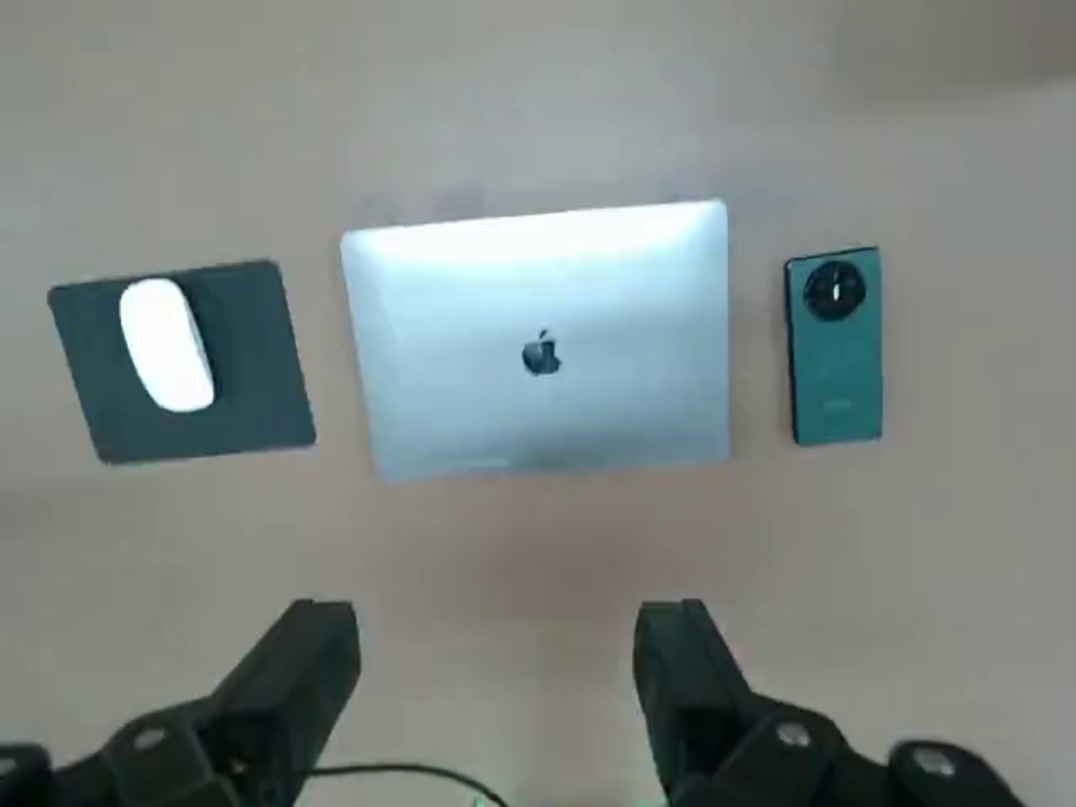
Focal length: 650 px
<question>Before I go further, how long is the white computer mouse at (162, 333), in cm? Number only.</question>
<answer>11.5</answer>
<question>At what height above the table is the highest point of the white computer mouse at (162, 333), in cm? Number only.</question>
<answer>2.1</answer>
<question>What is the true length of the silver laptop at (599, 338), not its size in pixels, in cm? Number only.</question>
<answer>30.4</answer>
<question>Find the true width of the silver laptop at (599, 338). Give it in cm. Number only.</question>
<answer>21.5</answer>
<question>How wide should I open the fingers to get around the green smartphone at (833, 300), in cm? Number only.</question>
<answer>7.3</answer>
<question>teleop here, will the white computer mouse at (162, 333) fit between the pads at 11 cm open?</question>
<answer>Yes</answer>
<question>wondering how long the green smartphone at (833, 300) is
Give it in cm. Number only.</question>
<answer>15.7</answer>
